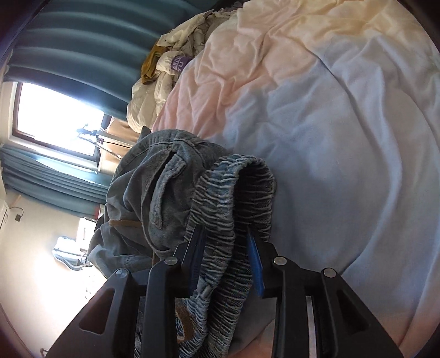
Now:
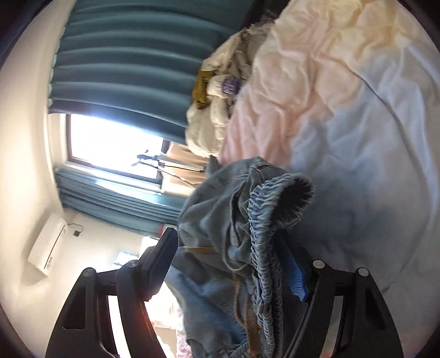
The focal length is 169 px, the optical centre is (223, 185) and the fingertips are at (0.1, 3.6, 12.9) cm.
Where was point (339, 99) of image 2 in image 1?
[287, 72]
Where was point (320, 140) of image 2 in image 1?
[258, 108]
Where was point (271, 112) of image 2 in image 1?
[211, 82]
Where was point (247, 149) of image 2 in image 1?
[181, 119]
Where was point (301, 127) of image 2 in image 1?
[239, 97]
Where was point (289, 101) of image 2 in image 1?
[233, 72]
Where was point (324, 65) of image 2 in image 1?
[279, 42]
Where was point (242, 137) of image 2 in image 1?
[178, 108]
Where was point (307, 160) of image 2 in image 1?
[241, 128]
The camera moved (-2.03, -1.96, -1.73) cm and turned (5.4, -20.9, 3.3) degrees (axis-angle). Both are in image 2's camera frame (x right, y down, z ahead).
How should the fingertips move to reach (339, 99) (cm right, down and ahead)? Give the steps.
Same point in image 1: (287, 72)
Lens distortion: too large to triangulate
Depth ~ 14.5 cm
Right of the camera ~ 13.6 cm
Down from the camera ~ -10.1 cm
Offset = (right, down, depth) - fingertips = (13.6, -10.1, 14.5) - (0.1, 3.6, 12.9) = (13.5, -13.7, 1.6) cm
Between the fingers? no
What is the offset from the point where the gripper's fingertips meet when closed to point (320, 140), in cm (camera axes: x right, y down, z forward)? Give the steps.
Same point in image 1: (258, 108)
Lens distortion: significant, but it mostly cancels in the depth
With the camera's turn undone = (258, 108) rotated by (-5.4, 20.9, -3.3) degrees = (323, 113)
Disparity in y = 113 - 140 = -27 px
Pixels from centre = 113 - 185 = -72 px
Depth = (focal length * move down - pixels from centre * move ahead) / disparity = (169 * (-1.96) - (-72) * (-1.73)) / (-27) = (-331.24 - 124.56) / (-27) = -455.8 / (-27) = 16.9 cm
Right of the camera ~ 11.3 cm
Down from the camera ~ -5.2 cm
Offset = (right, down, depth) - fingertips = (11.3, -5.2, 16.9) - (0.1, 3.6, 12.9) = (11.2, -8.8, 4.0) cm
Between the fingers? no
